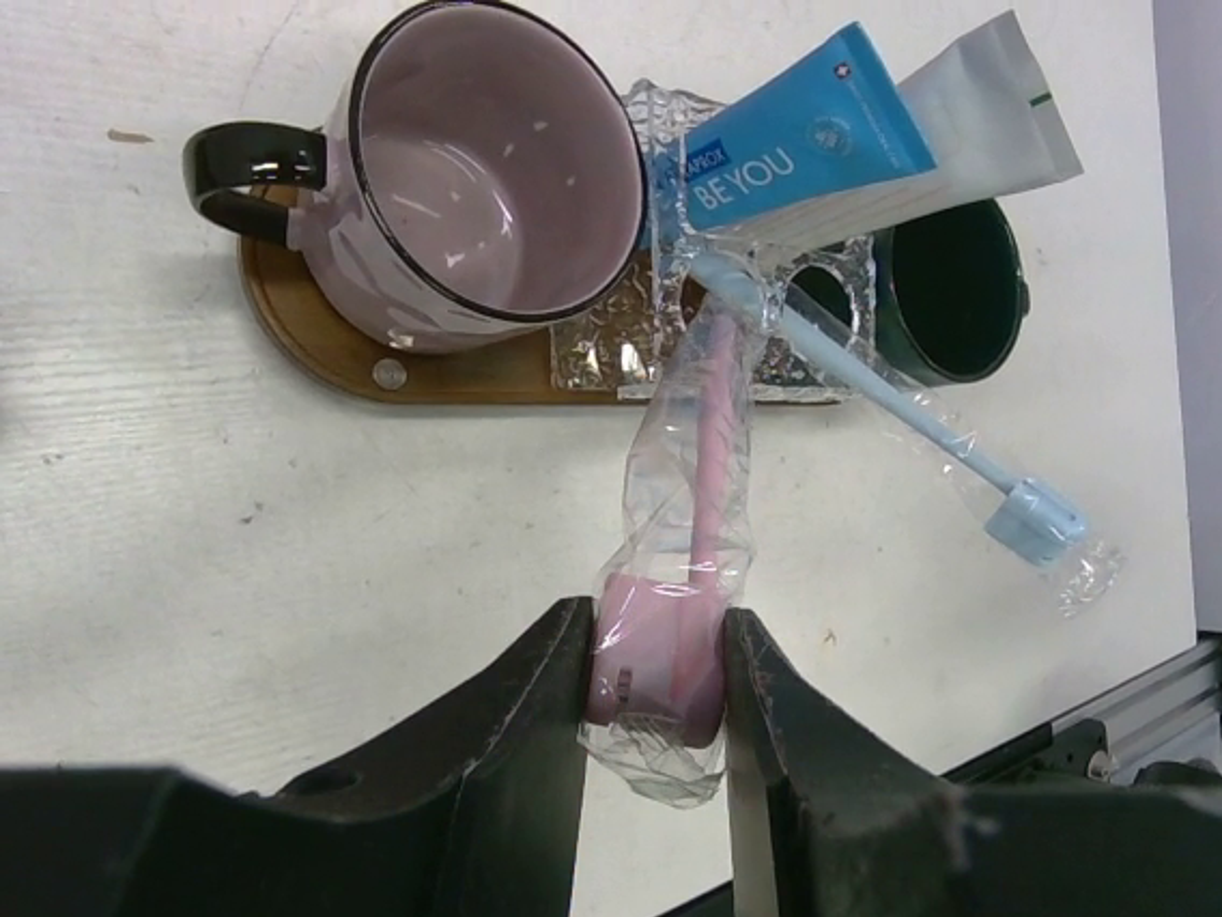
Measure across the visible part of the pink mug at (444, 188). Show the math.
Actual size ≈ 11.1 cm
Opposite edges: (309, 269), (613, 90)
Size in pixels = √((613 - 309)² + (269 - 90)²) = 353 px
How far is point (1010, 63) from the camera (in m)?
0.233
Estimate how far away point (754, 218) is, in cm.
28.3
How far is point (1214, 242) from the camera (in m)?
0.680
